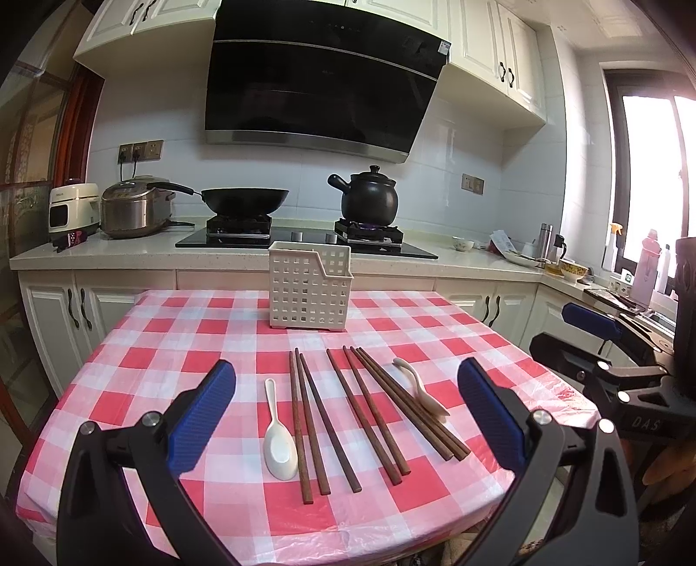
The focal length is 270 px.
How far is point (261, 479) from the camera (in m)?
0.193
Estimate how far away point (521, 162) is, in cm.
121.9
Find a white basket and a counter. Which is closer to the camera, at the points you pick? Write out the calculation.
White basket: pixel (309, 288), depth ≈ 46.2 cm
Counter: pixel (239, 259), depth ≈ 60.3 cm
Comparison: 46.2 < 60.3
Closer: white basket
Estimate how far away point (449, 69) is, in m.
0.823
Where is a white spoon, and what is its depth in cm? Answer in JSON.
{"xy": [278, 440], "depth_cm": 22.4}
